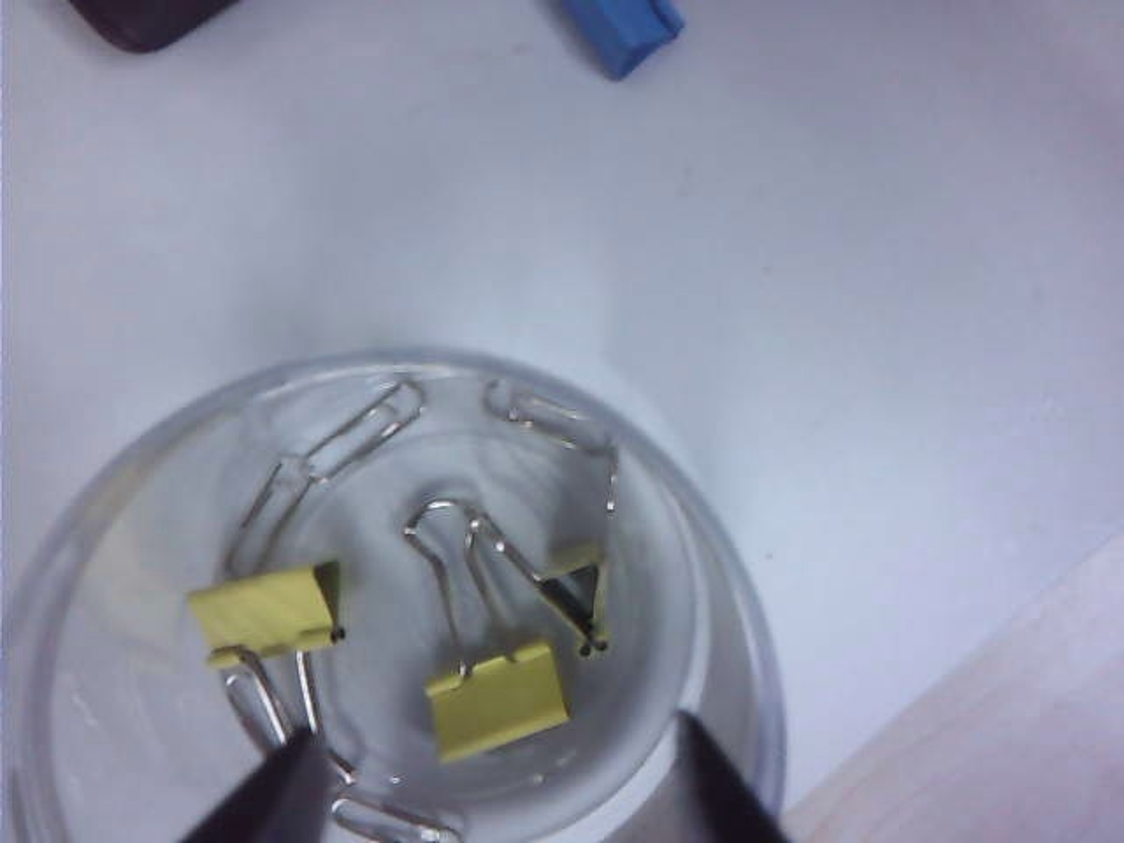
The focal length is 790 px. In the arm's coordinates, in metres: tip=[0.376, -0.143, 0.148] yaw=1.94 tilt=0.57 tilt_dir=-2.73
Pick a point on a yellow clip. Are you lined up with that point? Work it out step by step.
Yellow clip: pixel (274, 613)
Going straight down, the gripper lands at: (539, 630)
Error right in the image ~ -0.049 m
Error up in the image ~ 0.004 m
Image right, in the arm's axes = (cos(yaw), sin(yaw)) = (cos(1.94), sin(1.94)) = (-0.361, 0.933)
Image up, in the arm's axes = (-sin(yaw), cos(yaw)) = (-0.933, -0.361)
Move = error right * image right + error up * image up = -0.049 * (-0.361, 0.933) + 0.004 * (-0.933, -0.361) = (0.014, -0.047) m
Target = tip + move = (0.376, -0.143) + (0.014, -0.047) = (0.390, -0.190) m
Length of the move = sqrt(0.014**2 + (-0.047)**2) = 0.049 m
Lined up (within 0.02 m)? 0.049 >= 0.02, so no
